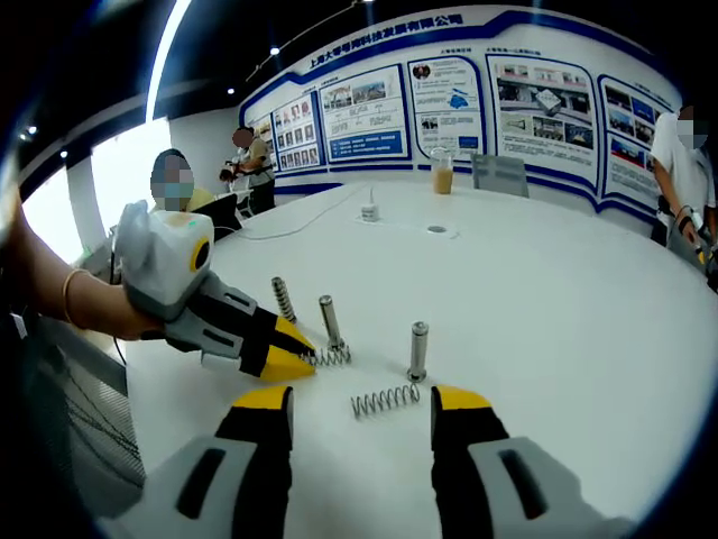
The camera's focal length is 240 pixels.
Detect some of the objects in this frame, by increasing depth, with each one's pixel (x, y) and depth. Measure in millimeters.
1. metal bolt: [416, 372]; 178 mm
2. metal bolt: [325, 303]; 196 mm
3. white power adapter: [369, 211]; 540 mm
4. black laptop: [222, 211]; 623 mm
5. plastic cup: [442, 170]; 740 mm
6. gray chair: [500, 174]; 1348 mm
7. information poster: [448, 103]; 1577 mm
8. information poster: [364, 115]; 2138 mm
9. information poster: [295, 124]; 2770 mm
10. information poster: [263, 127]; 3220 mm

